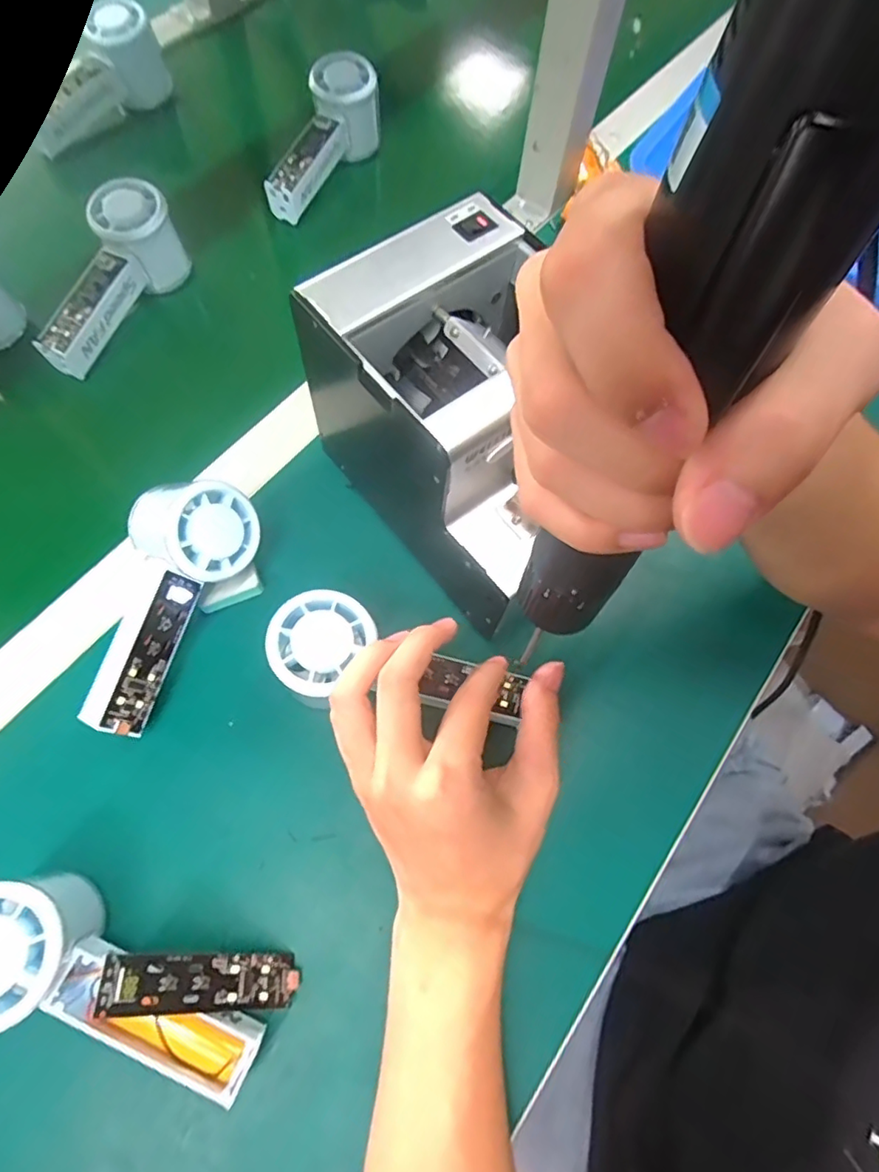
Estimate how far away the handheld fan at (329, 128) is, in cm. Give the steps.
Edges: (362, 56), (293, 226)
Actual span ≈ 16.3 cm
Apparent span = sqrt((362 - 293)^2 + (226 - 56)^2) = 183 px
Focal length ≈ 580 px
Distance from the camera = focal length * actual span / apparent span = 580 * 16.3 / 183 = 51.7 cm
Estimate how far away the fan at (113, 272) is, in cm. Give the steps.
Edges: (153, 185), (77, 380)
Actual span ≈ 16.0 cm
Apparent span = sqrt((153 - 77)^2 + (380 - 185)^2) = 209 px
Distance from the camera = focal length * actual span / apparent span = 580 * 16.0 / 209 = 44.4 cm
